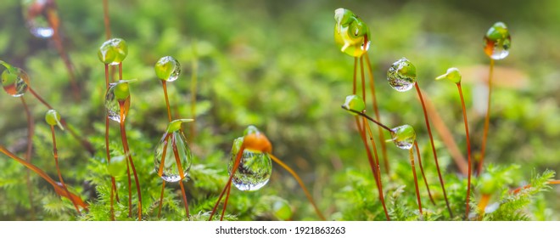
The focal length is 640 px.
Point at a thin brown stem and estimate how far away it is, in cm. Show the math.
Pixel: (467, 147)
Opposite edges: (459, 82), (467, 217)
Apparent span = √((467 − 459)² + (217 − 82)²) = 135 px
Real span ≈ 1.0 cm
Depth = focal length × real span ÷ apparent span = 640 × 1.0 ÷ 135 = 4.7 cm
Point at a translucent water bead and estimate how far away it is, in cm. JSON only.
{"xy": [173, 154], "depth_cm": 4.7}
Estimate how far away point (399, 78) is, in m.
0.048
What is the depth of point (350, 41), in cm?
4.8
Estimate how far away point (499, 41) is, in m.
0.051
